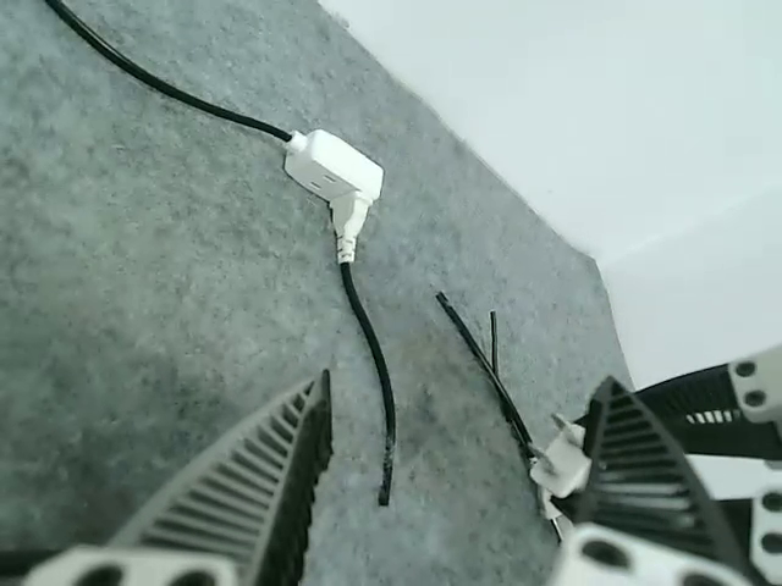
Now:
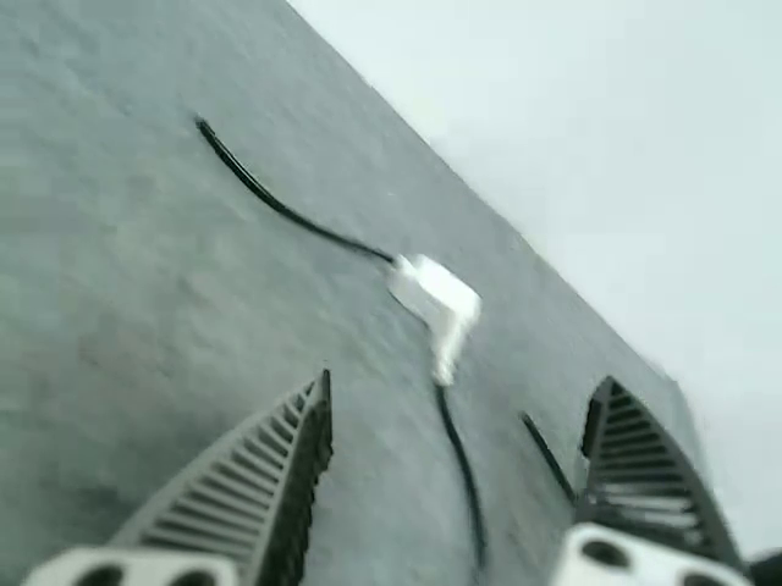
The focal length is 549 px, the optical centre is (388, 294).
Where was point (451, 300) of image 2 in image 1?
[353, 178]
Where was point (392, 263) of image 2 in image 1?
[289, 141]
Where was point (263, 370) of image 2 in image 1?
[130, 256]
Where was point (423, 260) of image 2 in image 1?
[322, 136]
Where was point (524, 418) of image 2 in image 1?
[436, 293]
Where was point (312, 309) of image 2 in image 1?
[189, 189]
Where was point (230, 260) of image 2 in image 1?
[76, 133]
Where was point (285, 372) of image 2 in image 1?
[159, 258]
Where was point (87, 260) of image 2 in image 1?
out of view
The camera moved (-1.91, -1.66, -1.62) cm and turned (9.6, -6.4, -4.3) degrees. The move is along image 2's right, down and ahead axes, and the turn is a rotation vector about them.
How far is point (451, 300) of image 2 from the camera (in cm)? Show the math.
Match in image 1: (353, 178)
Lens distortion: small
With the camera's turn undone = (353, 178) rotated by (-9.6, 6.4, 4.3) degrees = (420, 272)
Disparity in x = 420 - 451 = -31 px
Pixels from centre = 420 - 388 = 32 px
Depth = (focal length * move right - pixels from centre * move ahead) / disparity = (549 * (-1.91) - 32 * (-1.62)) / (-31) = (-1048.59 - (-51.84)) / (-31) = -996.75 / (-31) = 32.2 cm
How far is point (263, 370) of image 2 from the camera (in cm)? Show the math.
Match in image 1: (130, 256)
Lens distortion: small
With the camera's turn undone = (130, 256) rotated by (-9.6, 6.4, 4.3) degrees = (202, 332)
Disparity in x = 202 - 263 = -61 px
Pixels from centre = 202 - 388 = -186 px
Depth = (focal length * move right - pixels from centre * move ahead) / disparity = (549 * (-1.91) - (-186) * (-1.62)) / (-61) = (-1048.59 - 301.32) / (-61) = -1349.91 / (-61) = 22.1 cm
